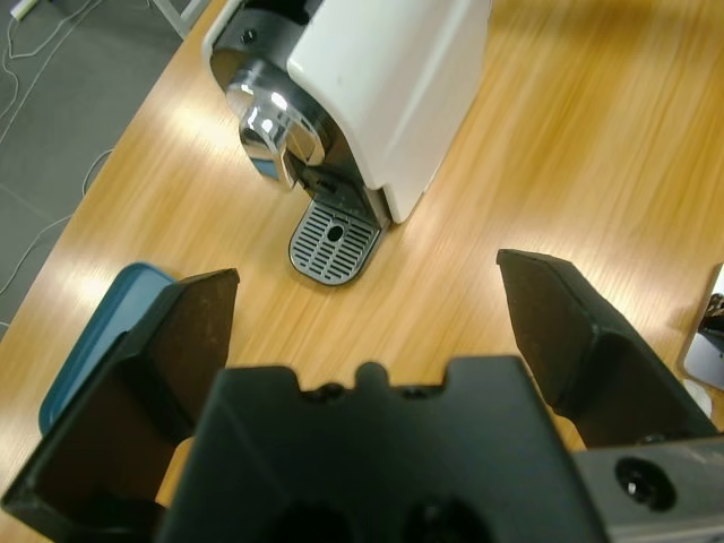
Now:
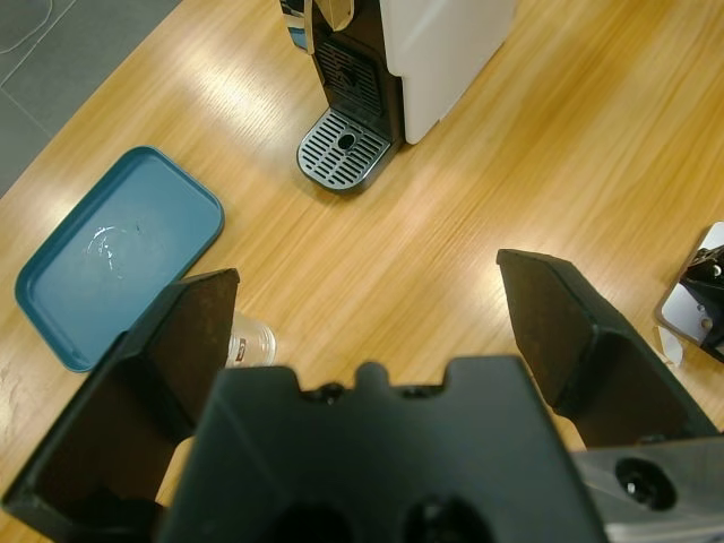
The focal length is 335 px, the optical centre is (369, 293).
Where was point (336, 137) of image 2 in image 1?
[324, 230]
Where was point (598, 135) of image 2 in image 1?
[589, 180]
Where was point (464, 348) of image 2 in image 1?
hidden
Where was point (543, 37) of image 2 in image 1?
[515, 83]
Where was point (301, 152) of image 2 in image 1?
[293, 250]
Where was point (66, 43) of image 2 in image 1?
[40, 118]
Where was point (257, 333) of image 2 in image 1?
hidden
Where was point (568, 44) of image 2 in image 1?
[542, 86]
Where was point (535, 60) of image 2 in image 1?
[511, 110]
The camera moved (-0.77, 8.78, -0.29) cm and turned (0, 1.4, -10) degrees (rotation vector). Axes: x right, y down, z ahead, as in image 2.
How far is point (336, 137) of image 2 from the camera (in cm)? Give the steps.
In image 1: (324, 230)
Lens distortion: small
With the camera's turn undone = (324, 230) rotated by (0, -1.4, 10) degrees = (327, 222)
Shift in y = 222 - 137 = 85 px
Pixels from centre = 222 - 293 = -71 px
Depth = (focal length * move down - pixels from centre * move ahead) / shift = (335 * 8.78 - (-71) * (-0.29)) / 85 = (2941.3 - 20.59) / 85 = 2920.71 / 85 = 34.4 cm
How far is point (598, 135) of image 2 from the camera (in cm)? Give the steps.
In image 1: (589, 180)
Lens distortion: small
With the camera's turn undone = (589, 180) rotated by (0, -1.4, 10) degrees = (593, 220)
Shift in y = 220 - 135 = 85 px
Pixels from centre = 220 - 293 = -73 px
Depth = (focal length * move down - pixels from centre * move ahead) / shift = (335 * 8.78 - (-73) * (-0.29)) / 85 = (2941.3 - 21.17) / 85 = 2920.13 / 85 = 34.4 cm
